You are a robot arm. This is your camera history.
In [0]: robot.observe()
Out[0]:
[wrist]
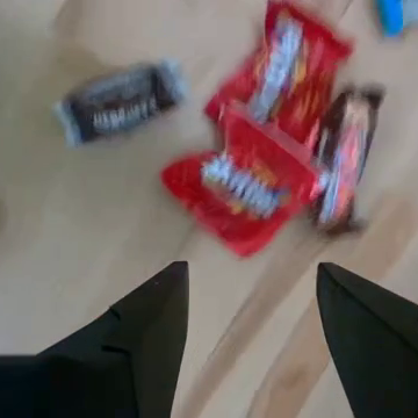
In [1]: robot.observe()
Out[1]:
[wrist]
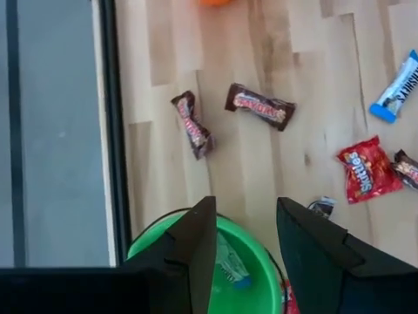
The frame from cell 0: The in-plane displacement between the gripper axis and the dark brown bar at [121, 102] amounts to 6.1 centimetres left and 4.3 centimetres up.
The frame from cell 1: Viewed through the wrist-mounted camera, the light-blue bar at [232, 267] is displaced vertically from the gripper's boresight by 21.5 centimetres down.
